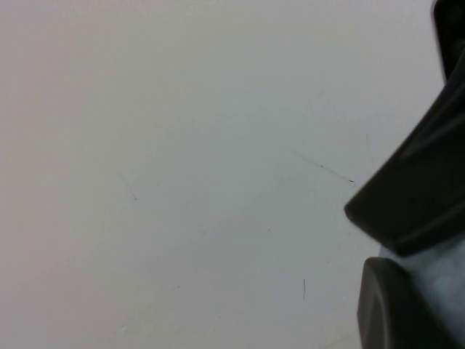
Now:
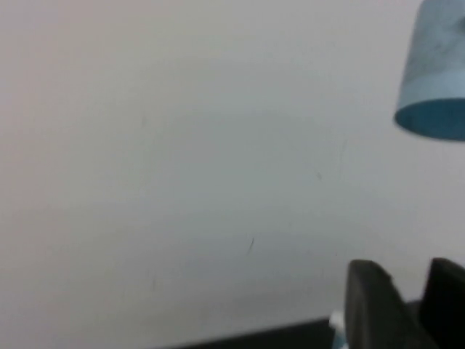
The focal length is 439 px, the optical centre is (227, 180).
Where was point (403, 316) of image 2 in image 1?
on the gripper
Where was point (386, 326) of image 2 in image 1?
on the gripper
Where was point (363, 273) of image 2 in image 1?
on the gripper
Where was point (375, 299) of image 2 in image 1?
on the gripper
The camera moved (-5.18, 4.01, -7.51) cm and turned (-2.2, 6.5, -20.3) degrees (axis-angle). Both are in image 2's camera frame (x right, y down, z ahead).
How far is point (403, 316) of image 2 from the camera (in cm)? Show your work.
Same point in image 1: it moves with the camera, so can't triangulate
Estimated depth: about 8.5 cm
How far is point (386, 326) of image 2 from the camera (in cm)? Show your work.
Same point in image 1: it moves with the camera, so can't triangulate
Estimated depth: about 8.2 cm
